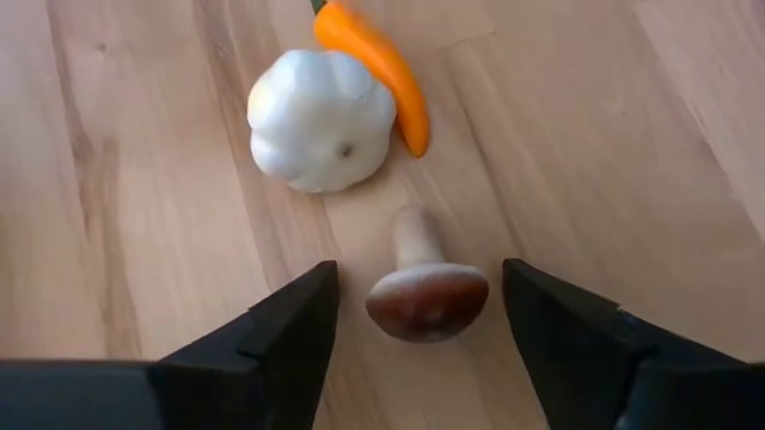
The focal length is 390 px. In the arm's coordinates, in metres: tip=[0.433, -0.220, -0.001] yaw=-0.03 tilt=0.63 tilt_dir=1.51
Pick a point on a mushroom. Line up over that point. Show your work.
Mushroom: pixel (426, 281)
Spot straight below the gripper: (421, 286)
Error right in the picture ~ -0.002 m
Error up in the picture ~ -0.002 m
Picture right, in the arm's axes = (cos(yaw), sin(yaw)) = (cos(-0.03), sin(-0.03)) = (1.000, -0.030)
Picture up, in the arm's axes = (-sin(yaw), cos(yaw)) = (0.030, 1.000)
Move = error right * picture right + error up * picture up = -0.002 * (1.000, -0.030) + (-0.002) * (0.030, 1.000) = (-0.002, -0.002) m
Target = tip + move = (0.433, -0.220) + (-0.002, -0.002) = (0.431, -0.222) m
Distance to move = sqrt((-0.002)**2 + (-0.002)**2) = 0.003 m
Lined up already (within 0.02 m)? 0.003 < 0.02, so yes
